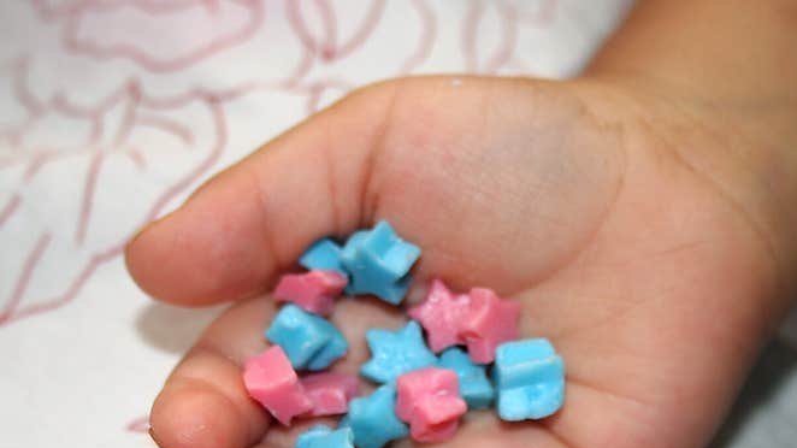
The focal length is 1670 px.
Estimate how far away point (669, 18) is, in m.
0.300
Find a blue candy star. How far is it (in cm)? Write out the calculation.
Pixel: (379, 263)
Endpoints: (360, 231), (401, 299)
Size in pixels = √((401 - 360)² + (299 - 231)²) = 79 px
Real size ≈ 1.2 cm
Distance = focal length · real size / size in pixels = 1670 · 1.2 / 79 = 25.4 cm
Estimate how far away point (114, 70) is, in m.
0.294
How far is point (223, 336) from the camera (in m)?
0.251
